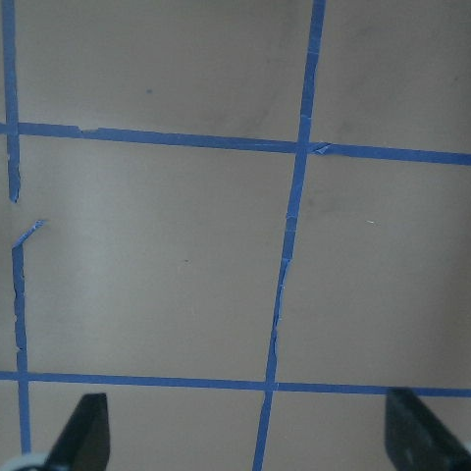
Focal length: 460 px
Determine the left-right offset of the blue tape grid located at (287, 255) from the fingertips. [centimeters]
Right: 5.8 centimeters.

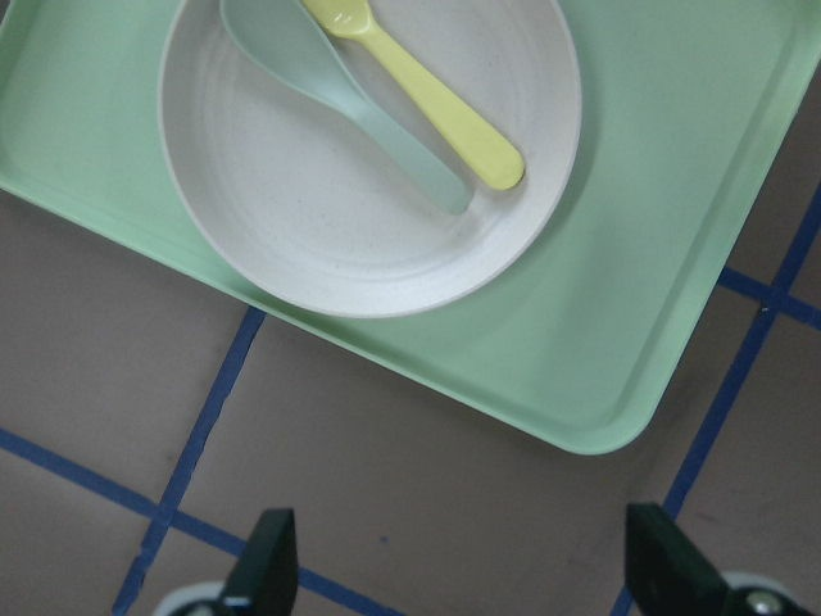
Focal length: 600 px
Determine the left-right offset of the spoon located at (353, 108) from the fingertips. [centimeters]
Left: 4.4 centimeters.

